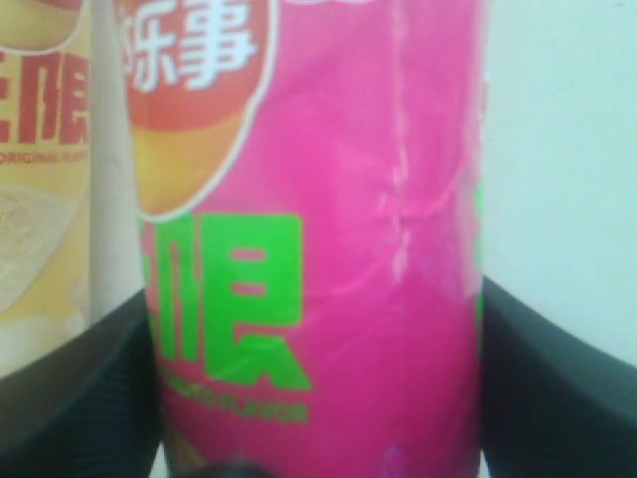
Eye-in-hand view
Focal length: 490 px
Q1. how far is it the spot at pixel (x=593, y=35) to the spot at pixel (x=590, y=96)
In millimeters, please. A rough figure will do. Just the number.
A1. 22

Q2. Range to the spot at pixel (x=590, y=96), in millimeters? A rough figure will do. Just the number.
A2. 184

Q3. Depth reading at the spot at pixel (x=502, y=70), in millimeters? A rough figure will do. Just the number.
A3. 184

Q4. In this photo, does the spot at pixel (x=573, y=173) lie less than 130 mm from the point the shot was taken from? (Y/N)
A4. N

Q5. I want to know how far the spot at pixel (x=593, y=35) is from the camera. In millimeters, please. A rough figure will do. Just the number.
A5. 182

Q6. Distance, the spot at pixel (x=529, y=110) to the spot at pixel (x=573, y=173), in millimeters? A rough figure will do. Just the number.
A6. 30

